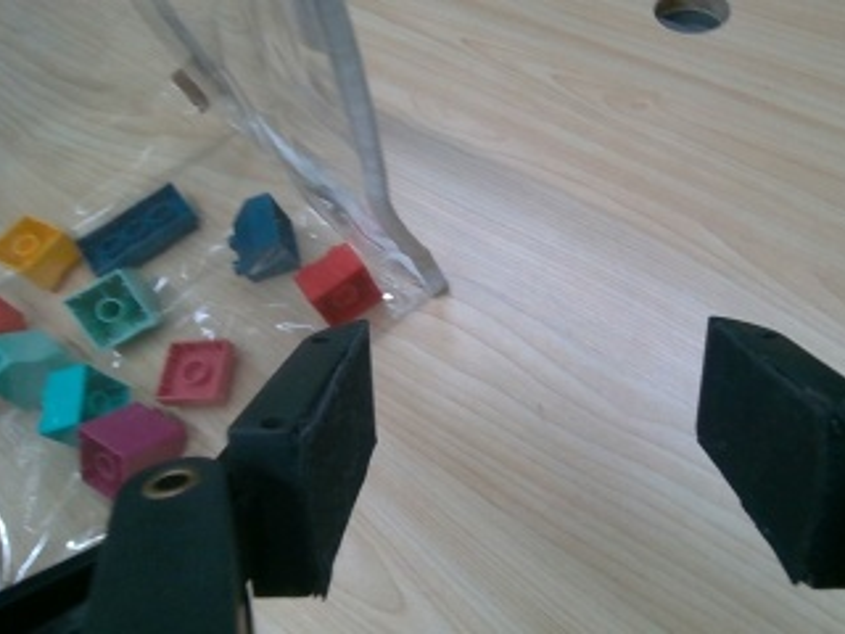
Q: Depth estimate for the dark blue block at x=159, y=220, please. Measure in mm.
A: About 331 mm
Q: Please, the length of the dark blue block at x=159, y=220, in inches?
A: About 2.5 in
